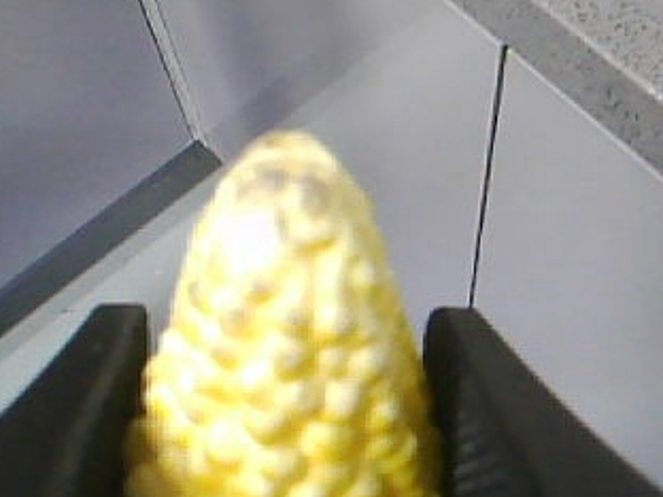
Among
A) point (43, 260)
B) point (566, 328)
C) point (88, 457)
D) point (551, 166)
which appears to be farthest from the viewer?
point (43, 260)

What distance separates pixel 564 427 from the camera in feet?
0.308

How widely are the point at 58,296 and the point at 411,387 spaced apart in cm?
123.9

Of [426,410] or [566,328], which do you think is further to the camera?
[566,328]

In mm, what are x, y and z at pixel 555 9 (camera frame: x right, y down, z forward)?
(82, -87, 377)

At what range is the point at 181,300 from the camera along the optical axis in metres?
0.097

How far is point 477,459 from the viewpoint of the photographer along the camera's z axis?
97 mm

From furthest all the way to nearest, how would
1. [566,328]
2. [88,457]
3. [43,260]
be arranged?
[43,260]
[566,328]
[88,457]

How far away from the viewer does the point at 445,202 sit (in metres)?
0.644

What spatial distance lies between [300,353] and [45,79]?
0.907 meters

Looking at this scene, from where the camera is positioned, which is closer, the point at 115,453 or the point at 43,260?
the point at 115,453

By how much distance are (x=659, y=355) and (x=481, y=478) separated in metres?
0.453

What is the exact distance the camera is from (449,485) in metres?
0.108

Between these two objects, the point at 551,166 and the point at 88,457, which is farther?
the point at 551,166

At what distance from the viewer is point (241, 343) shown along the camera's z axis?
0.089 metres

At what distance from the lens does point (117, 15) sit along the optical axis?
3.097ft

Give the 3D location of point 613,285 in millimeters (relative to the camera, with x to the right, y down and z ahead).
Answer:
(135, 17, 516)

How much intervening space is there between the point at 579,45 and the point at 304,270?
31.3 cm

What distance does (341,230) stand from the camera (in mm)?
88

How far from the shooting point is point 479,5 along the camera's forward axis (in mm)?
415

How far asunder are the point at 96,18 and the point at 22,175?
0.647ft

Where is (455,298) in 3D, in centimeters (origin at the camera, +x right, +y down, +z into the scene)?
(8.8, 3.5, 75.8)

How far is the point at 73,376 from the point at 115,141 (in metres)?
1.035
